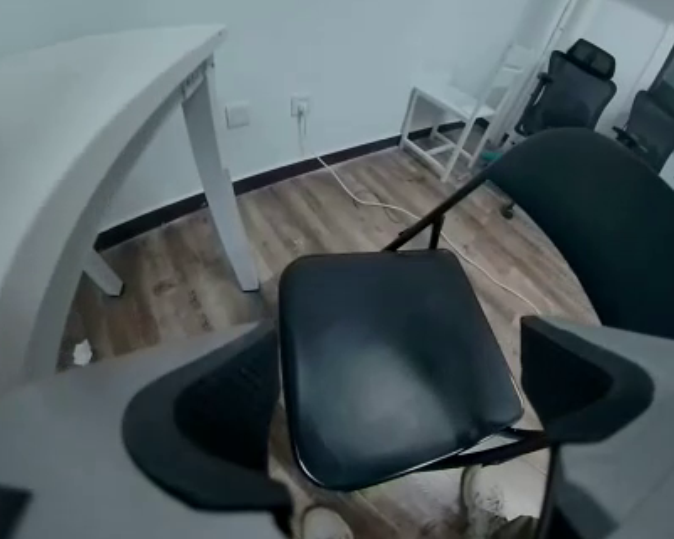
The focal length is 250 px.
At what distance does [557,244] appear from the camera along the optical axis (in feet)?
0.966

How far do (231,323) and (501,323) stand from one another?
97.7 cm

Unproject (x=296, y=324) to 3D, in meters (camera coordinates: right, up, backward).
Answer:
(-0.066, -0.090, -0.430)

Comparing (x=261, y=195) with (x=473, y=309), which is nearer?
(x=473, y=309)

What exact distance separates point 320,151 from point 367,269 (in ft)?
2.917

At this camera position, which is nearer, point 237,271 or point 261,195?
point 237,271

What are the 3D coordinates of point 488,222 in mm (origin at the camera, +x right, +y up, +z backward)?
(805, 226, -1181)

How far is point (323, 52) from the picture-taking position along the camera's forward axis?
74.3cm

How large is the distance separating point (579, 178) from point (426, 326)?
1.170 ft

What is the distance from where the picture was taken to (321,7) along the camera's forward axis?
58.3cm

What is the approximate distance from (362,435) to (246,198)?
1.015 m

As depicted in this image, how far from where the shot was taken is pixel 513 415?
36.2 cm

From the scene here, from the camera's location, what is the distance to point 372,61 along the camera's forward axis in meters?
0.863

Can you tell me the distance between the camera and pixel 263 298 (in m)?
0.887

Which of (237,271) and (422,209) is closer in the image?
(237,271)

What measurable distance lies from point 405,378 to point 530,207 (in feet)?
1.133

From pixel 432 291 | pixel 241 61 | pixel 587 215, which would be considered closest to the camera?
pixel 587 215

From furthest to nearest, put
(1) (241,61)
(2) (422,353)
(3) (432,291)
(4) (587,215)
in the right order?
1. (1) (241,61)
2. (3) (432,291)
3. (2) (422,353)
4. (4) (587,215)

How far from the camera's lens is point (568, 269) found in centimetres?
105.2

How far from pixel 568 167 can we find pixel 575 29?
185.1cm

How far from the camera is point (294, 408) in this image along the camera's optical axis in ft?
1.198

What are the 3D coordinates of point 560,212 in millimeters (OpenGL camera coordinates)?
(324, 67, -273)

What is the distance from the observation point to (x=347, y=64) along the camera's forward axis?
83.0 centimetres
